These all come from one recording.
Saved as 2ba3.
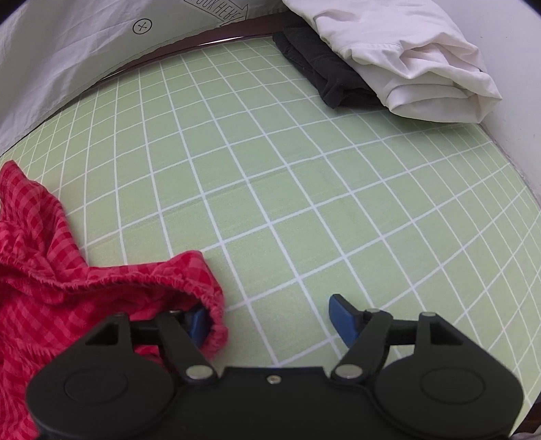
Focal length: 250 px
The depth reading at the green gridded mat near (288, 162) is 22.7 cm.
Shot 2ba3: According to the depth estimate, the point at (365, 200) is 20.9 cm from the camera.
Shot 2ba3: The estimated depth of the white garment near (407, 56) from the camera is 18.8 cm.
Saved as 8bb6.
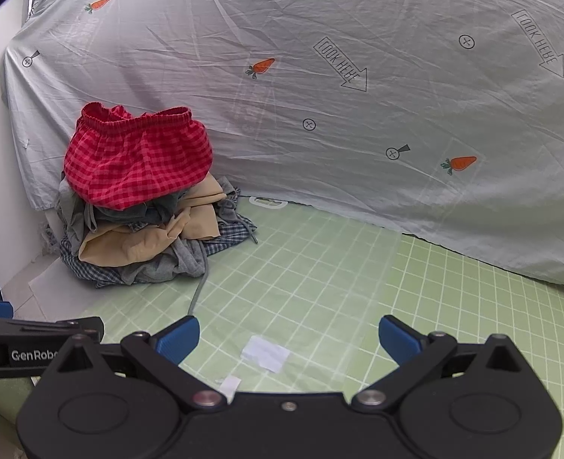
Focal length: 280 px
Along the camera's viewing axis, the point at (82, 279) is 46.3 cm out.
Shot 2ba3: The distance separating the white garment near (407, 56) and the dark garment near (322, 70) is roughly 10.2 cm.
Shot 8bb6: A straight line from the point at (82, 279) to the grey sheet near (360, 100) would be 66.4 cm long.
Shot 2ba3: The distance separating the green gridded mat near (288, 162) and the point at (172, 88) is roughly 20.7 cm.
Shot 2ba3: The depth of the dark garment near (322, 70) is 25.8 cm.
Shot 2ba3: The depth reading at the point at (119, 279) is 11.9 cm.
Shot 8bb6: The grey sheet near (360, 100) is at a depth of 50.7 cm.
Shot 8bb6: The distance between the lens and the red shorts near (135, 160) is 39.0 cm.
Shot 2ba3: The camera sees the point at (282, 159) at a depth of 22.9 cm.
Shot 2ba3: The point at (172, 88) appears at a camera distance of 29.7 cm.
